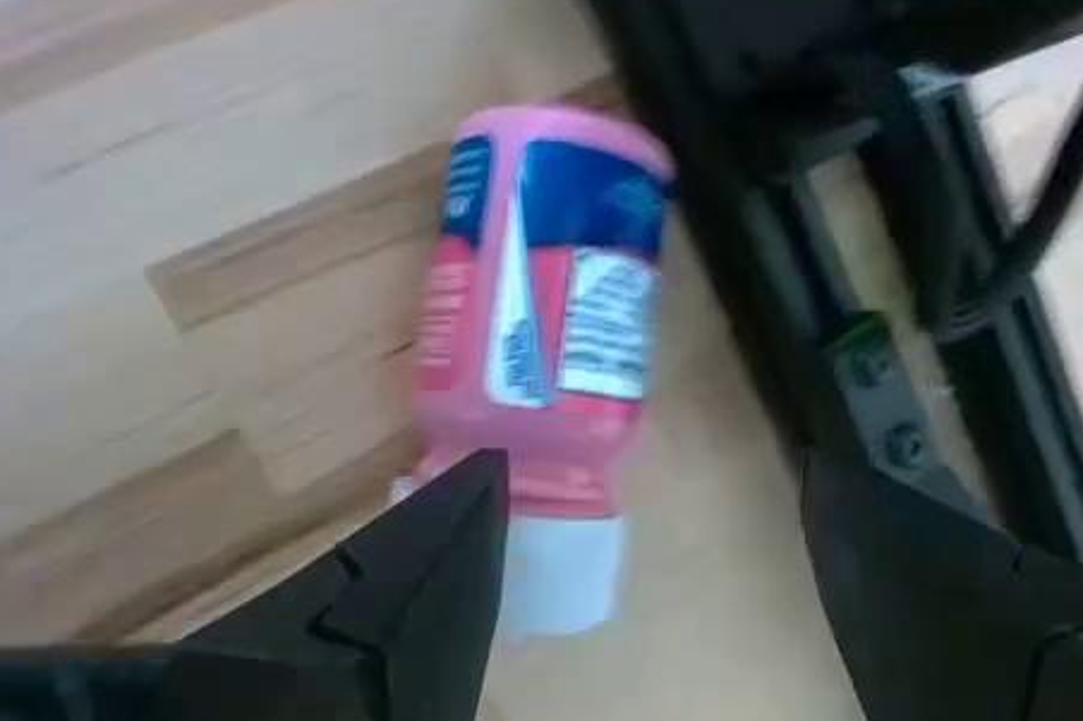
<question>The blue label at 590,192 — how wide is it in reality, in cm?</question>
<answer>~1.5 centimetres</answer>
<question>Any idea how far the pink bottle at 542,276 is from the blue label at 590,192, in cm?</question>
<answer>~1.6 centimetres</answer>
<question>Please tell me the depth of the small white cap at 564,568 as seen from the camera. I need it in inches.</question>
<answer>~4.8 inches</answer>
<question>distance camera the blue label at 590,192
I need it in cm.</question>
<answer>~12.0 centimetres</answer>
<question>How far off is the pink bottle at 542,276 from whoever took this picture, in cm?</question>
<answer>~11.7 centimetres</answer>
